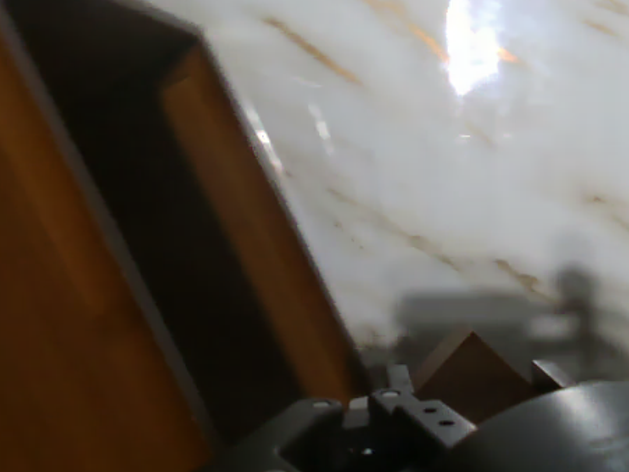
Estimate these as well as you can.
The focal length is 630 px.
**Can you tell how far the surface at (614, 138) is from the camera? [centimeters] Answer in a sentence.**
The estimated depth of the surface at (614, 138) from the camera is 46.1 centimeters.

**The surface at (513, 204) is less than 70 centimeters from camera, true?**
yes

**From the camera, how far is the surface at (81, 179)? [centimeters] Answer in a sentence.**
Seen from the camera, the surface at (81, 179) lies at a depth of 25.8 centimeters.

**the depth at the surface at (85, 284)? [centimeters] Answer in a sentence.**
Seen from the camera, the surface at (85, 284) lies at a depth of 26.0 centimeters.

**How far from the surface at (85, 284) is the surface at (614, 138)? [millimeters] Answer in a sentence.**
Measured in 3D, the distance from the surface at (614, 138) to the surface at (85, 284) is 386 millimeters.

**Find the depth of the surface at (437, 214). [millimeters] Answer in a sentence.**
The surface at (437, 214) sits 495 millimeters from the camera.

